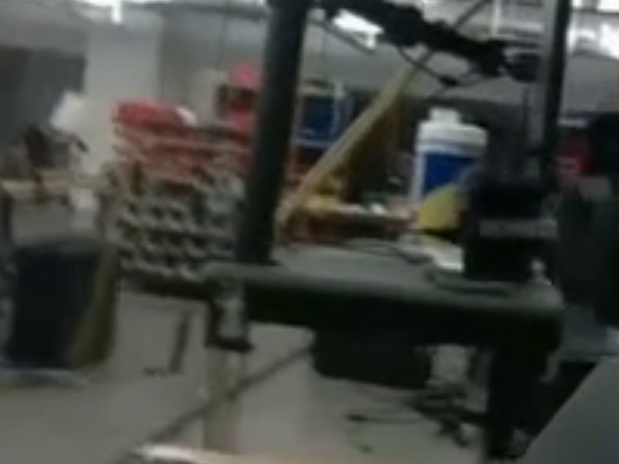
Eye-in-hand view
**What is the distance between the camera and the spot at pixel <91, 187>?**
Around 423.5cm.

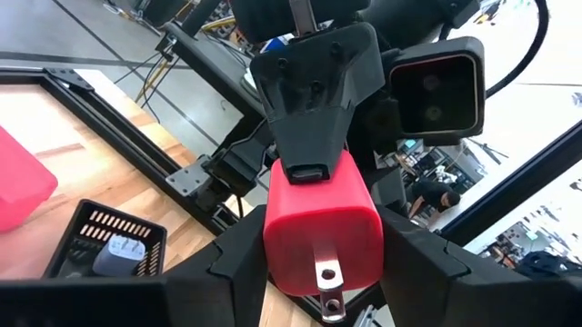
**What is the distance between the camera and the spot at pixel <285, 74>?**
Around 13.7cm.

